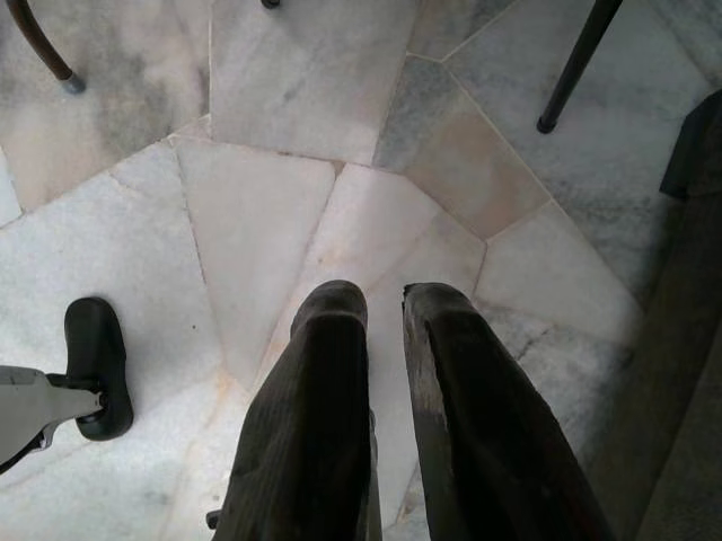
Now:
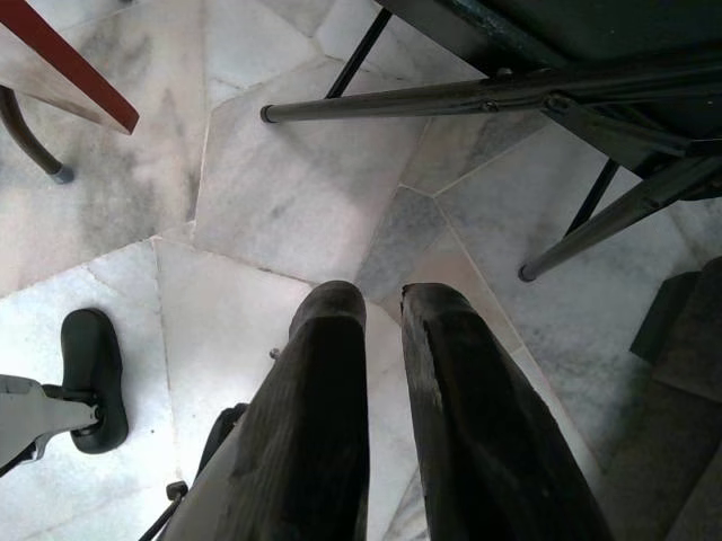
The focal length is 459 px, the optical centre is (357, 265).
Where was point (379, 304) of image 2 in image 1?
[402, 174]
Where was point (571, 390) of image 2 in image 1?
[605, 238]
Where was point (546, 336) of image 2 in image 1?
[573, 186]
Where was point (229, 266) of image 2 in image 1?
[249, 154]
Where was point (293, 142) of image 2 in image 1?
[297, 25]
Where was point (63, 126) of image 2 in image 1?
[68, 38]
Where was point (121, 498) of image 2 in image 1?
[174, 395]
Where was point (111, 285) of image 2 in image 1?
[135, 188]
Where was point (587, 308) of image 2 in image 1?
[610, 153]
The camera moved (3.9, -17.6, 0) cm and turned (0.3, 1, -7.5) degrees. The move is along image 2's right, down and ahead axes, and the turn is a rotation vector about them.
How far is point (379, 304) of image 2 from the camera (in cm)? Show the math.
In image 1: (402, 174)
Lens distortion: small
Without the rotation = (402, 174) rotated by (-0.3, -1, 7.5) degrees = (405, 183)
Disparity in y = 183 - 304 = -121 px
Pixels from centre = 183 - 265 = -82 px
Depth = (focal length · move down - pixels from centre · move ahead) / disparity = (459 · (-17.6) - (-82) · 0) / (-121) = (-8078.4 - 0) / (-121) = -8078.4 / (-121) = 66.8 cm
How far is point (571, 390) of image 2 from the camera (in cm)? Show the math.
In image 1: (605, 238)
Lens distortion: small
Without the rotation = (605, 238) rotated by (-0.3, -1, 7.5) degrees = (596, 272)
Disparity in y = 272 - 390 = -118 px
Pixels from centre = 272 - 265 = 7 px
Depth = (focal length · move down - pixels from centre · move ahead) / disparity = (459 · (-17.6) - 7 · 0) / (-118) = (-8078.4 - 0) / (-118) = -8078.4 / (-118) = 68.5 cm
